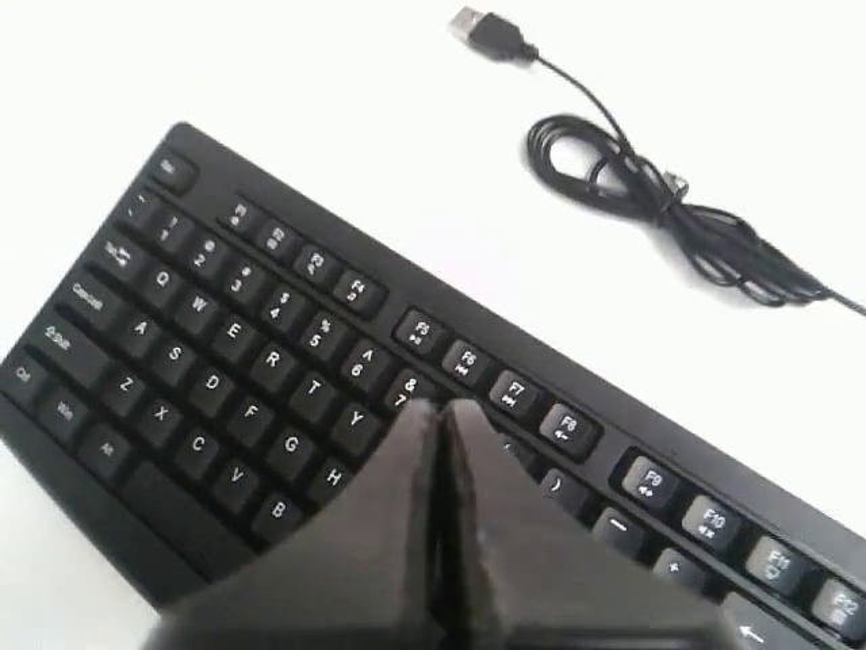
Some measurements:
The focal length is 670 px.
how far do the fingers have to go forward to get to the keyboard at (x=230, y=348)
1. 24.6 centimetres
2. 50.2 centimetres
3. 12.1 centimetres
3. 12.1 centimetres
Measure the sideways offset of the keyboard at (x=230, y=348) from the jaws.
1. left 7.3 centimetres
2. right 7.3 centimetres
1. left 7.3 centimetres
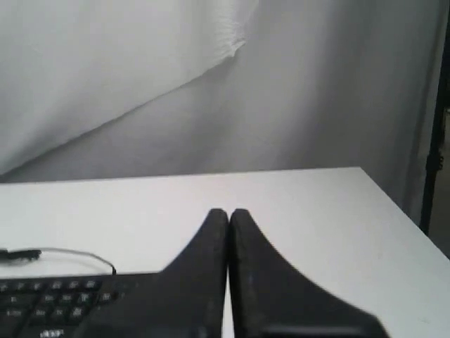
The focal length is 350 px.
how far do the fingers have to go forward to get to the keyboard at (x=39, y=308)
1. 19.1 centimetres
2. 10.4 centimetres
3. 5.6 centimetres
1. 19.1 centimetres
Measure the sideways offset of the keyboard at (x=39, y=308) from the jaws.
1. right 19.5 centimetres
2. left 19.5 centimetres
2. left 19.5 centimetres
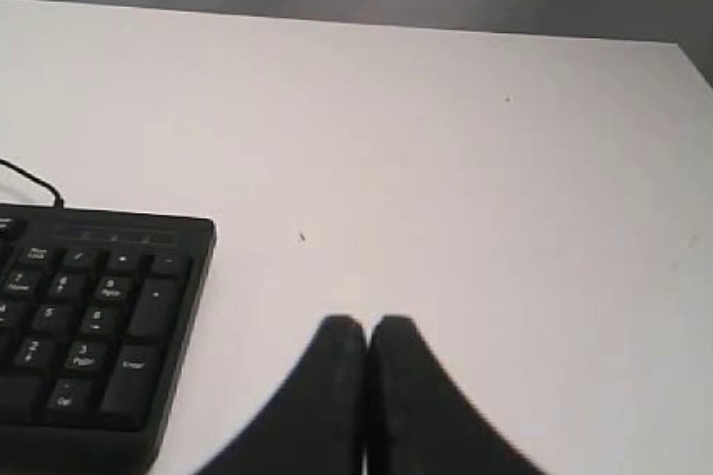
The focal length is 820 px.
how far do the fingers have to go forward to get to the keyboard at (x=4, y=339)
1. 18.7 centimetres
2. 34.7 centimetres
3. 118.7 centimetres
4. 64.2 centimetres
1. 18.7 centimetres
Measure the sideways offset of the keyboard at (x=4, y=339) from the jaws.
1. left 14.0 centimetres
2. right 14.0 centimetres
1. left 14.0 centimetres
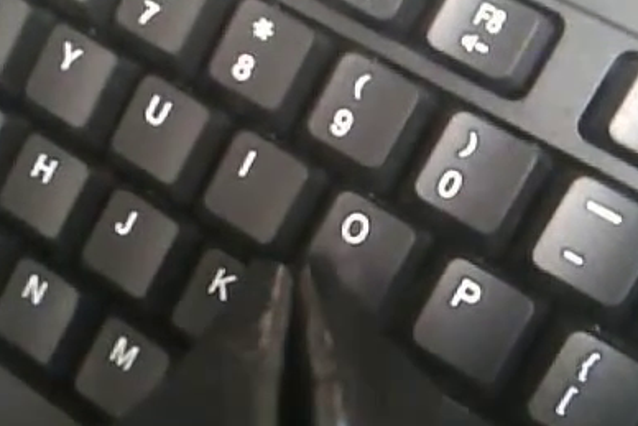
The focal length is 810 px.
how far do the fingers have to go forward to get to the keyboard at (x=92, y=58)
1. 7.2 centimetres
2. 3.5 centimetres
2. 3.5 centimetres
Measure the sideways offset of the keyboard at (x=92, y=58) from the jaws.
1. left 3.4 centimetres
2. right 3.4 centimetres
1. left 3.4 centimetres
